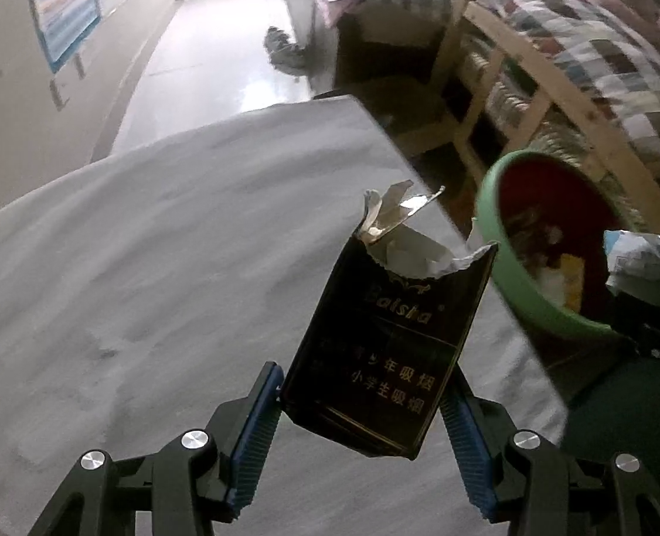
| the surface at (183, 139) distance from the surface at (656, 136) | 28 inches |
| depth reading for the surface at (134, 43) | 45 inches |
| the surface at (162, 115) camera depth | 43 inches |
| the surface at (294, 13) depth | 57 inches |
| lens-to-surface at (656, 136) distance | 15 inches |
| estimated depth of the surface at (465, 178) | 33 inches |
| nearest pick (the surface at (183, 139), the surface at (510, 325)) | the surface at (510, 325) |
